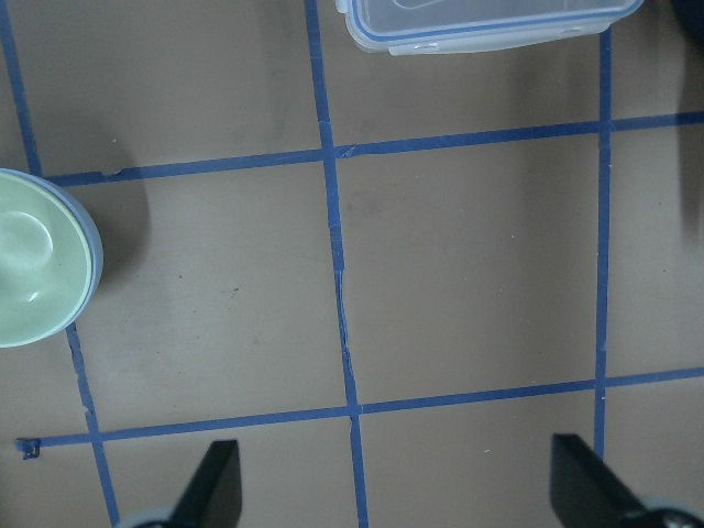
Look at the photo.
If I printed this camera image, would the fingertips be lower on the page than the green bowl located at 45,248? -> yes
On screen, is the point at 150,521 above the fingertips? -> no
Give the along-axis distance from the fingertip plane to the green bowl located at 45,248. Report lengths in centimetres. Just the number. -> 26.9
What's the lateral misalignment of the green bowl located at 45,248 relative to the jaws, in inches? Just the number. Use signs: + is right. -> -10.7
